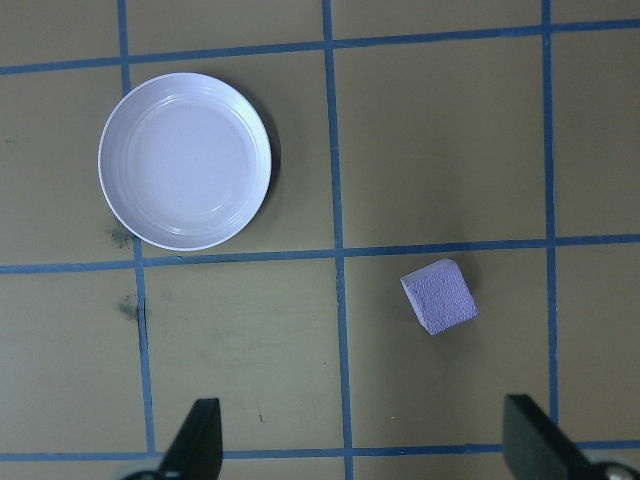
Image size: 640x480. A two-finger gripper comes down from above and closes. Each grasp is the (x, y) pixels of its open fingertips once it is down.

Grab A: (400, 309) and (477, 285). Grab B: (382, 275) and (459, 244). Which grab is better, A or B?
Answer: A

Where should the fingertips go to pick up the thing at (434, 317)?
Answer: [[403, 308], [471, 279]]

